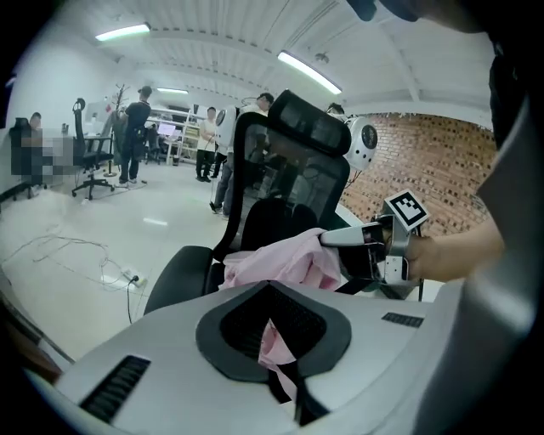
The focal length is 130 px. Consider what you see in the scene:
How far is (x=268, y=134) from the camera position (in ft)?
1.34

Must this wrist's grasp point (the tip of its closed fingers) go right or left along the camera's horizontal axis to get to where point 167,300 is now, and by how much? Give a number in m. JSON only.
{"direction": "left", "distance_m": 0.158}

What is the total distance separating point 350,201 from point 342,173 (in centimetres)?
180.4

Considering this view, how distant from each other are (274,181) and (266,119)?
0.23 m

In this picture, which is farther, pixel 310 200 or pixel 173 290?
pixel 310 200

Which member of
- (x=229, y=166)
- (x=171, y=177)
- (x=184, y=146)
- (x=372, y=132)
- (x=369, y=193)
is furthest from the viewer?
(x=184, y=146)

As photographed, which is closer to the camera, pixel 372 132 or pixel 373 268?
pixel 373 268

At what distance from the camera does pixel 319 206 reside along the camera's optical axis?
524mm

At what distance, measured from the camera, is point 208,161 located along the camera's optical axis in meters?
2.86

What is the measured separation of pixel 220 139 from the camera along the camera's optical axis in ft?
3.82

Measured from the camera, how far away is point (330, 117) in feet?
1.38

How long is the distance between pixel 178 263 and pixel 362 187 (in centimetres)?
238.3

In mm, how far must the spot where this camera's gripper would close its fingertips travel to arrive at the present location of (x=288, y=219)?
388

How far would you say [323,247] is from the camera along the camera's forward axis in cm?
20.1

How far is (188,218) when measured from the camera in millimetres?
1391

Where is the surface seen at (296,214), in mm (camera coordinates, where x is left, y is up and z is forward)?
(-105, 0, 497)

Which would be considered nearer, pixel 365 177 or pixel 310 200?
pixel 310 200

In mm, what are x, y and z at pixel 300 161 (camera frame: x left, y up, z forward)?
(-120, 205, 469)

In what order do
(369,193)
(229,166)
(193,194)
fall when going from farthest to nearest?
(193,194), (369,193), (229,166)

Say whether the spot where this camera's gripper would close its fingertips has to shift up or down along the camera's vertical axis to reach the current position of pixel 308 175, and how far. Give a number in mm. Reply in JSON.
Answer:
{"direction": "up", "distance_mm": 211}

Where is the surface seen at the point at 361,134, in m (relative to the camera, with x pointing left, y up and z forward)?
(-0.669, 0.581, 0.721)

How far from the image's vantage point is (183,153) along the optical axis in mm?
3881

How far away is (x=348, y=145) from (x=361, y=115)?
8.704 ft

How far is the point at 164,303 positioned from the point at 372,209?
225.9 cm

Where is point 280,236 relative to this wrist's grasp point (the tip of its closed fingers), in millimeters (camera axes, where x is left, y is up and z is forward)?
(-37, -34, 389)

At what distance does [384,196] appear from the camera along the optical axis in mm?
1464

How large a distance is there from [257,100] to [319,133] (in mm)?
1264
